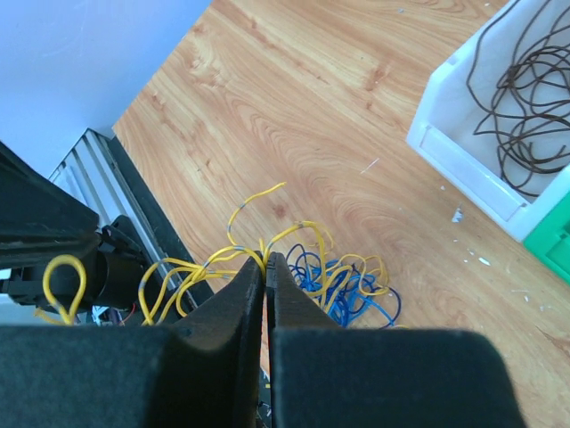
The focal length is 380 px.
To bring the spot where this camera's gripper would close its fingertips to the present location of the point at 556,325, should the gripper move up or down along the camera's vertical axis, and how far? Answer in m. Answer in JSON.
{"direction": "down", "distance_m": 0.059}

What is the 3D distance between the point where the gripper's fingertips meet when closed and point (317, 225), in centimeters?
23.5

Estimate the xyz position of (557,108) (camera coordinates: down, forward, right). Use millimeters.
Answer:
(-83, 298, 214)

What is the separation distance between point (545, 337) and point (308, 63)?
352 millimetres

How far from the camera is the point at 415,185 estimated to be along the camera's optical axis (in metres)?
0.34

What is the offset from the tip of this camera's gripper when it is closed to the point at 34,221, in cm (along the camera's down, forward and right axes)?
(-1.6, -2.6, -7.5)

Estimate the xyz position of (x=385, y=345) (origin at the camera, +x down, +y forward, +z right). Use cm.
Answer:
(1.1, 3.3, 0.9)

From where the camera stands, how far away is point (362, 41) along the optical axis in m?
0.41

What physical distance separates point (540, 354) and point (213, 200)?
13.64 inches

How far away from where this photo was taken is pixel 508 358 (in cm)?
27.6

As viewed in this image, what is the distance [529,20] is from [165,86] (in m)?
0.46

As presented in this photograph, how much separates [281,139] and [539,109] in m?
0.24

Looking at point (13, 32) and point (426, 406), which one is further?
point (13, 32)

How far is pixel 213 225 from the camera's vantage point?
448 mm

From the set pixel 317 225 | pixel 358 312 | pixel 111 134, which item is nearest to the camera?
pixel 358 312

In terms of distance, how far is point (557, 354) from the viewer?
0.862ft

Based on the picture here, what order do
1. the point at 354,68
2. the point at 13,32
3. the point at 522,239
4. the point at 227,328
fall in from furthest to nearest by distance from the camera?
the point at 13,32, the point at 354,68, the point at 522,239, the point at 227,328

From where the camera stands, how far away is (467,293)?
300mm

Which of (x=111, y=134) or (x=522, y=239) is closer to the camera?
(x=522, y=239)

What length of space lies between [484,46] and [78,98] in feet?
1.88

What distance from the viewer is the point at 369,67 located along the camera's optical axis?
0.40 meters

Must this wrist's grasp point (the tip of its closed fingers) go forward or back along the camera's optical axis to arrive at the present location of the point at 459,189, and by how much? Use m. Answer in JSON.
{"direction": "forward", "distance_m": 0.149}

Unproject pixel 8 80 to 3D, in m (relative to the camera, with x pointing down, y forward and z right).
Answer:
(-0.186, 0.527, -0.386)

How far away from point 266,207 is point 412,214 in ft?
0.51

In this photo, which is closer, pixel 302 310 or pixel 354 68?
pixel 302 310

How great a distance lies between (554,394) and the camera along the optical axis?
25.8cm

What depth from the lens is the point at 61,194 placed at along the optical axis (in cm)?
13.5
